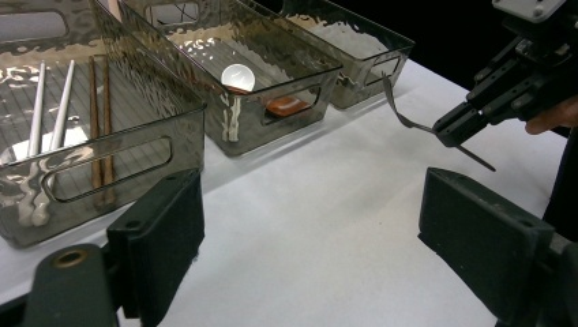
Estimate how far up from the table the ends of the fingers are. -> 0.14 m
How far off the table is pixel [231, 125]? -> 0.04 m
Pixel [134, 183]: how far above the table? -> 0.02 m
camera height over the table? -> 0.22 m
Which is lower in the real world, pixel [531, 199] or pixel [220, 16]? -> Pixel [531, 199]
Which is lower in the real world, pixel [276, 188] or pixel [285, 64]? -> Pixel [276, 188]
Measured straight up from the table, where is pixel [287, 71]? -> 0.03 m
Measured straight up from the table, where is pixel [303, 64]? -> 0.05 m
